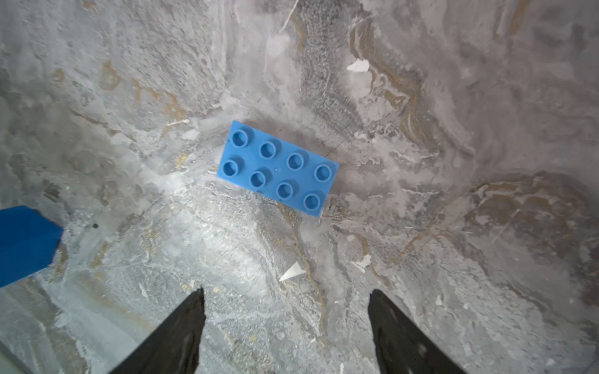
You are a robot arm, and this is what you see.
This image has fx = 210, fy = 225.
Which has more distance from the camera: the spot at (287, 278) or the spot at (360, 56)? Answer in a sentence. That's the spot at (287, 278).
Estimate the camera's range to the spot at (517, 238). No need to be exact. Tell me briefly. Looks like 142 mm.
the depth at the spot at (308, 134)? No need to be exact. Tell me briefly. Around 135 mm.
